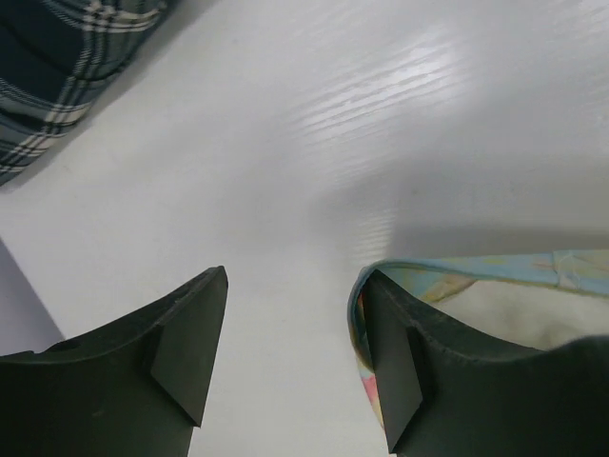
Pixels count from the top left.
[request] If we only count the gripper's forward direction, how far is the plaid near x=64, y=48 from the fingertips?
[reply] about 10cm
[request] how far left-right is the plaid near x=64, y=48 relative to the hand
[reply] 11cm left
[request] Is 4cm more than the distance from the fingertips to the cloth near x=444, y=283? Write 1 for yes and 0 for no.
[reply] 0
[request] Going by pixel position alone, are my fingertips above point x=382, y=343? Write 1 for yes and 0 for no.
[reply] 1
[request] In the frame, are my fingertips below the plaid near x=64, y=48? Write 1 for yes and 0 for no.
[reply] 1
